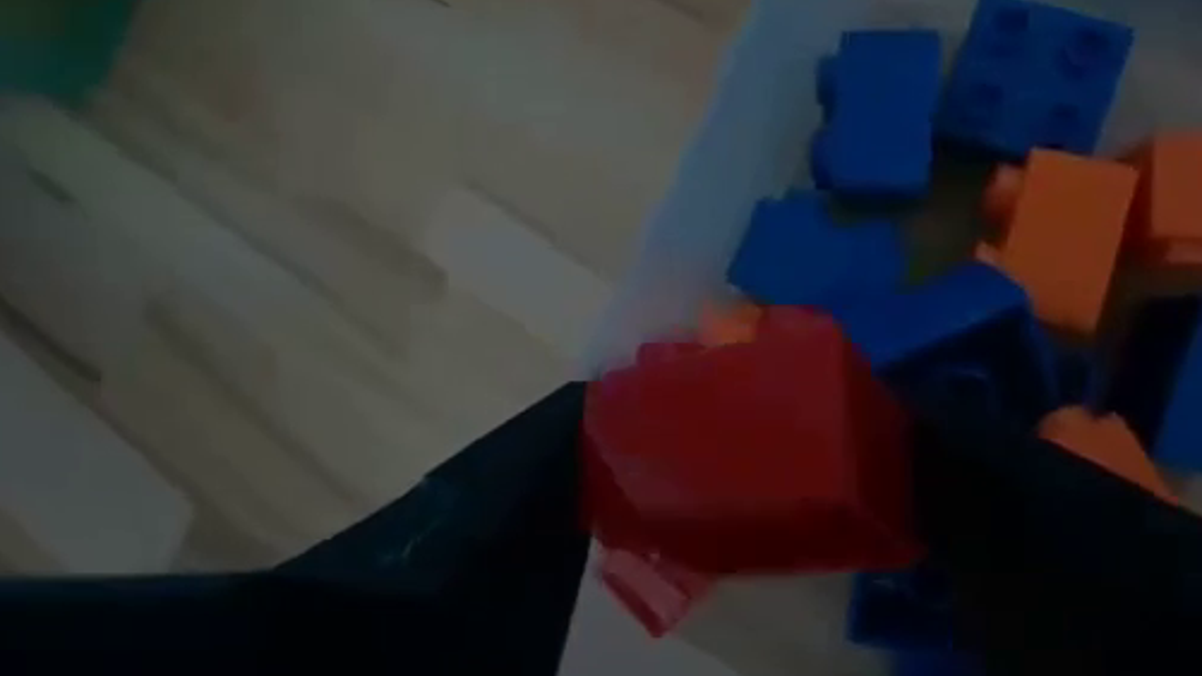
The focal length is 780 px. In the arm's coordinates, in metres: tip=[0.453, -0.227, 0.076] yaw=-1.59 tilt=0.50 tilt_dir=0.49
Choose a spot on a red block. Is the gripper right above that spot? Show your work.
Red block: at (747, 439)
Going straight down, the gripper lands at: (763, 413)
Gap right in the image ≈ 0.002 m
Gap up in the image ≈ 0.000 m
Image right, in the arm's axes = (cos(yaw), sin(yaw)) = (cos(-1.59), sin(-1.59)) = (-0.019, -1.000)
Image up, in the arm's axes = (-sin(yaw), cos(yaw)) = (1.000, -0.019)
Move = gap right * image right + gap up * image up = 0.002 * (-0.019, -1.000) + 0.000 * (1.000, -0.019) = (0.000, -0.002) m
Target = tip + move = (0.453, -0.227) + (0.000, -0.002) = (0.453, -0.229) m
Length of the move = sqrt(0.000^2 + (-0.002)^2) = 0.002 m
Lined up (within 0.02 m)? 0.002 < 0.02, so yes
